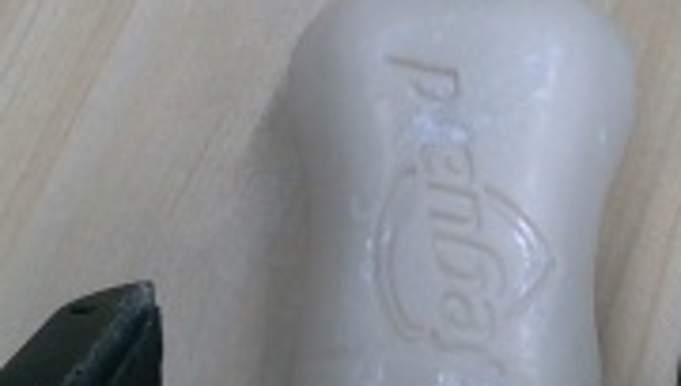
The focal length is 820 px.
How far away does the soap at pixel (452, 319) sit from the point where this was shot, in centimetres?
10.2 centimetres.

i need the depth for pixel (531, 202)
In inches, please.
4.2 inches.

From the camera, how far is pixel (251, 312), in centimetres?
13.7 centimetres.

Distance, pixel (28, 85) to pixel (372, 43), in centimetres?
7.3 centimetres.

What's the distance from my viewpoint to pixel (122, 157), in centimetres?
14.9 centimetres.

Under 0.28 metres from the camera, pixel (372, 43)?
Yes.

